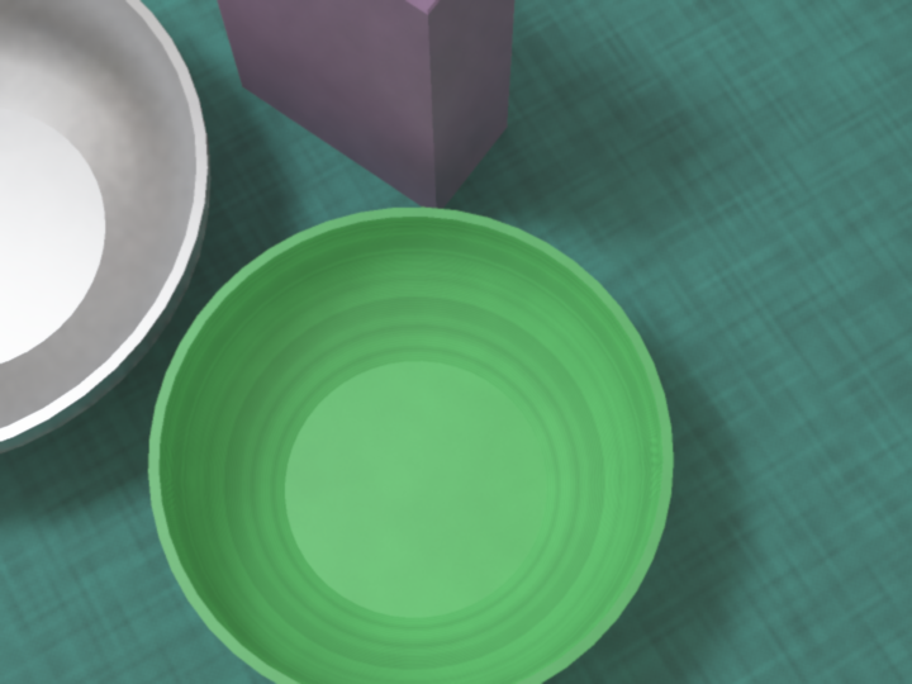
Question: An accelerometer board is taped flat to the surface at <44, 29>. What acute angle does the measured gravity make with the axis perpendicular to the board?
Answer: 44 deg

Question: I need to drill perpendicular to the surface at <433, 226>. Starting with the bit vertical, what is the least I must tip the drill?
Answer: 84 deg

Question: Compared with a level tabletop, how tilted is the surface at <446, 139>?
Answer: 90 deg

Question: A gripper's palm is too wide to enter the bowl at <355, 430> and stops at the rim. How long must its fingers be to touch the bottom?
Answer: 5.7 centimeters

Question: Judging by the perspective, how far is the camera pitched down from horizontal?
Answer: 72 deg

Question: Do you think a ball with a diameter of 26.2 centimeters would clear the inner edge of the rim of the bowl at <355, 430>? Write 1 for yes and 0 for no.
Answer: 0

